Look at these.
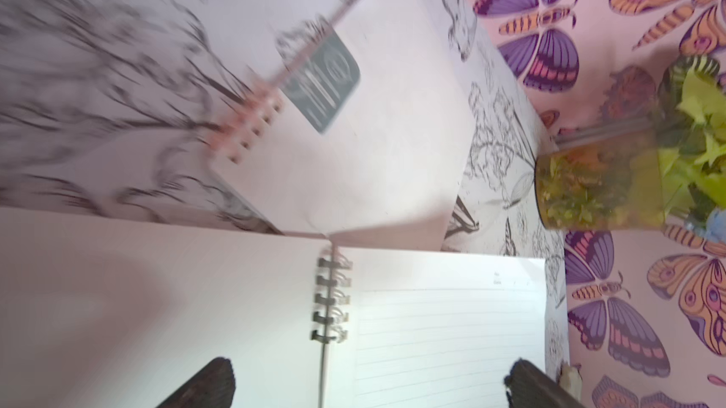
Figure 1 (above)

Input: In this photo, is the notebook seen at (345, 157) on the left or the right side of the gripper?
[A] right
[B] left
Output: B
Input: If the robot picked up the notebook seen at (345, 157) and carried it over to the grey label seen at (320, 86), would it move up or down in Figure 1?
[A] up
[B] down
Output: A
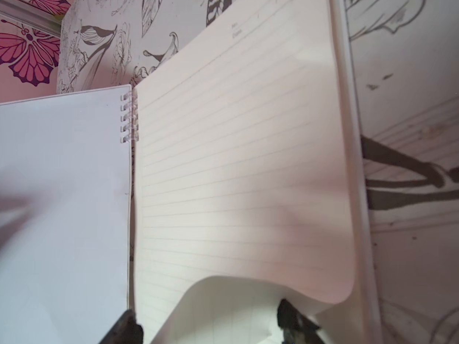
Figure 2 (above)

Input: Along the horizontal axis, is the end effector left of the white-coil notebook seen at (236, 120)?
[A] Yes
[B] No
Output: A
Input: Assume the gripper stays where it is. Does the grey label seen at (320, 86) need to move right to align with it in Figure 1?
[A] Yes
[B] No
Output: A
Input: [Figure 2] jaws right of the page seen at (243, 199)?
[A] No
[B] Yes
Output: A
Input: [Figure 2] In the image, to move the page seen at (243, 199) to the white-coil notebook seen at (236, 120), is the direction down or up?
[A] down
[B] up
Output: B
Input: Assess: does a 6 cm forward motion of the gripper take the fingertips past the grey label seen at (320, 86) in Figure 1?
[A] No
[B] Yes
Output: A
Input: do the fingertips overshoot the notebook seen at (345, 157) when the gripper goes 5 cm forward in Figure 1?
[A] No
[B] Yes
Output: A
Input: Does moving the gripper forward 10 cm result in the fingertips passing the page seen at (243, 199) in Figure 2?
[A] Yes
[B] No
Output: A
